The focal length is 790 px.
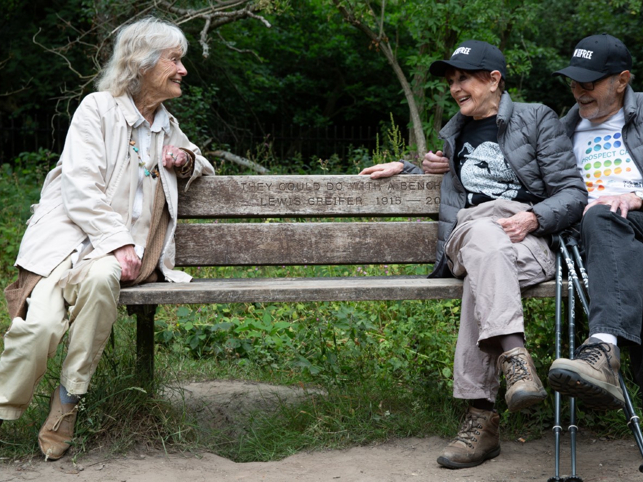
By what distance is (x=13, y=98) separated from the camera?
11.9 m

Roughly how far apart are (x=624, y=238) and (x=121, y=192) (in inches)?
82.5

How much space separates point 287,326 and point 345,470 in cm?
161

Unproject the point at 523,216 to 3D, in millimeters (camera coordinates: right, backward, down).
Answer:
(862, -3321, -105)

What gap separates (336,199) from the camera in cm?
392

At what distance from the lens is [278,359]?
4681 millimetres

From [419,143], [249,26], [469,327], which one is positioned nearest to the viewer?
[469,327]

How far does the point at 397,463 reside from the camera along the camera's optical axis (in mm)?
3230

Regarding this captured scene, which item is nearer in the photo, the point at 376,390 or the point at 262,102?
the point at 376,390

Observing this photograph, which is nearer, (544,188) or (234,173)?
(544,188)

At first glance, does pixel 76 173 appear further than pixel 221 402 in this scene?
No

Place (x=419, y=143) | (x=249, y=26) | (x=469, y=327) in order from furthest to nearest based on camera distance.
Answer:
(x=249, y=26)
(x=419, y=143)
(x=469, y=327)

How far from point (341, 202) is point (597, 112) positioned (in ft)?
4.23

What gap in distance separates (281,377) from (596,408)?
81.3 inches

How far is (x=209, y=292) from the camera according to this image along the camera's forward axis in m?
3.25

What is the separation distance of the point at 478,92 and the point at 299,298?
126 cm

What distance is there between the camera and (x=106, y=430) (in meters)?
3.37

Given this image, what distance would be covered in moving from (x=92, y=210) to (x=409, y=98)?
5432 millimetres

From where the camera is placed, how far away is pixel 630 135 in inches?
137

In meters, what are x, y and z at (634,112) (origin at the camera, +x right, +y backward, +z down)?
(1.40, -3.46, -0.58)

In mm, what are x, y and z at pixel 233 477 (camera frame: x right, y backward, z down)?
(-350, -3151, 941)

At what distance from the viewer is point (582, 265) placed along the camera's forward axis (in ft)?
10.4

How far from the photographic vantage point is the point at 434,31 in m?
7.48
